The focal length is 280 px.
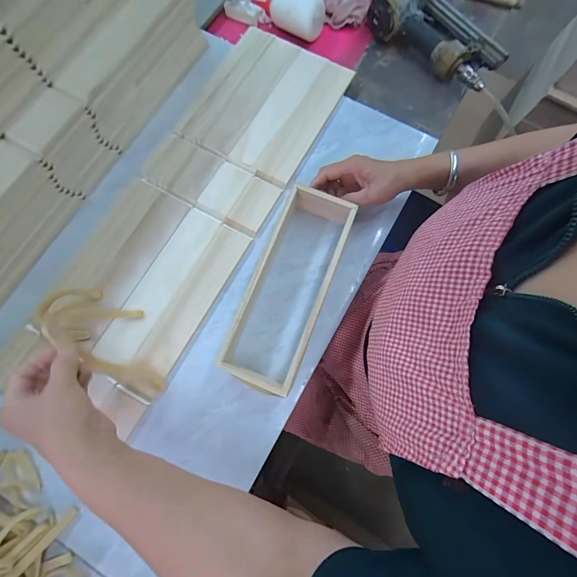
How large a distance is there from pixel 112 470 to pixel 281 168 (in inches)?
17.80

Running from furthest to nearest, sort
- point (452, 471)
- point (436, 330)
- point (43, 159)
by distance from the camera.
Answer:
1. point (43, 159)
2. point (436, 330)
3. point (452, 471)

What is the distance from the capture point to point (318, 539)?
8.85 inches

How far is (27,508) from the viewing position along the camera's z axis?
0.358 m

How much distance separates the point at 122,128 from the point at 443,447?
1.932 feet

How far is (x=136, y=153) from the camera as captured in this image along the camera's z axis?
47.8 centimetres

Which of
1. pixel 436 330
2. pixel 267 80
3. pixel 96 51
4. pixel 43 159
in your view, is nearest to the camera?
pixel 436 330

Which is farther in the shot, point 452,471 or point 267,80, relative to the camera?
point 267,80

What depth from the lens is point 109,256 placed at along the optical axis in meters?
0.442

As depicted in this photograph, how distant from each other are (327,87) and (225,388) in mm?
555

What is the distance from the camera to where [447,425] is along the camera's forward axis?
171 millimetres

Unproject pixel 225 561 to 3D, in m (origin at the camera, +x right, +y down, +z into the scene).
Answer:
(-0.046, 0.200, 0.207)

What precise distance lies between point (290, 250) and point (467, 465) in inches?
13.84

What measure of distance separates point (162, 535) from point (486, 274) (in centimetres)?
30.7

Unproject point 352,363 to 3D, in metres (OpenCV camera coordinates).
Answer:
(0.100, 0.116, 0.439)

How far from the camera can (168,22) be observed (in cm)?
45.4

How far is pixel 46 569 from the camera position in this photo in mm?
348

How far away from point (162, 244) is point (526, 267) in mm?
449

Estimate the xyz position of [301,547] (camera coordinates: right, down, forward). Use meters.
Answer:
(0.010, 0.199, 0.217)

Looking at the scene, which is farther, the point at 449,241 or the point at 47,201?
the point at 47,201

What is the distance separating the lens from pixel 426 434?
181 mm

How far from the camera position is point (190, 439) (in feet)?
1.277

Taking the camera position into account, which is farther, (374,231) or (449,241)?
(374,231)
